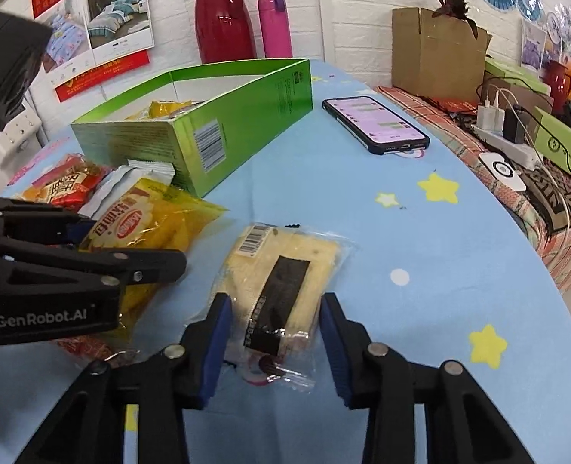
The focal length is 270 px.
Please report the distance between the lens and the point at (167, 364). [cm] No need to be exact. 7
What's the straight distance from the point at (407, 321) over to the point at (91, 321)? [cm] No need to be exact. 14
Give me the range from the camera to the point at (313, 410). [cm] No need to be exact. 9
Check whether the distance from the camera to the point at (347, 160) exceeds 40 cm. No
